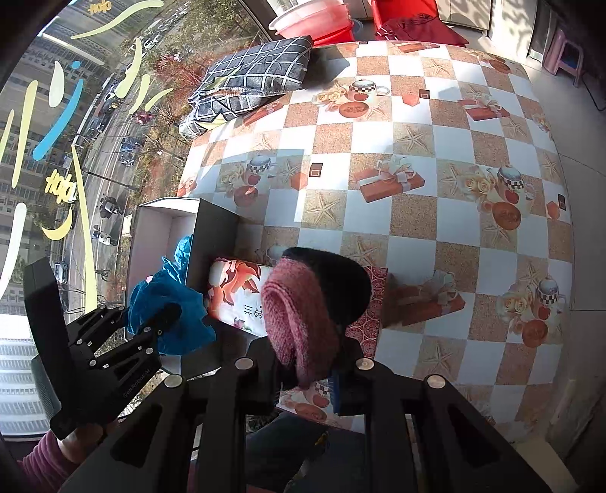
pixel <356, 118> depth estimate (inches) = 13
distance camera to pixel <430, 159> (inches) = 11
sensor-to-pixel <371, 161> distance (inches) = 13
